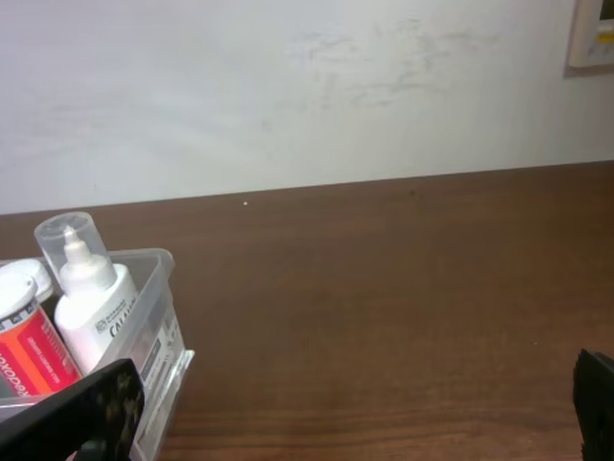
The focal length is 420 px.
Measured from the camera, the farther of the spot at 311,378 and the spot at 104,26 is the spot at 104,26.
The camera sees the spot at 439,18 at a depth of 513 mm.
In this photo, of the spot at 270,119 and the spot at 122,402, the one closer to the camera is the spot at 122,402.
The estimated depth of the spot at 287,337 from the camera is 354 mm.
